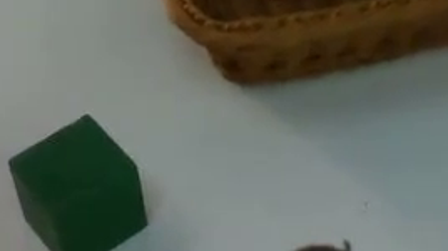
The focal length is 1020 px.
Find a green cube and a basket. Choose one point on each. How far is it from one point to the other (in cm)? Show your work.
Green cube: pixel (74, 179), depth ≈ 51.1 cm
Basket: pixel (398, 4), depth ≈ 57.9 cm
Offset across the image ≈ 19.3 cm
Depth offset = 57.9 - 51.1 = 6.8 cm
Straight-line distance = √(offset across the image² + depth offset²) = √(19.3² + 6.8²) = 20.5 cm
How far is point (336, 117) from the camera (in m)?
0.604
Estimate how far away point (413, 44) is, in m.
0.631
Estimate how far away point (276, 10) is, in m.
0.658
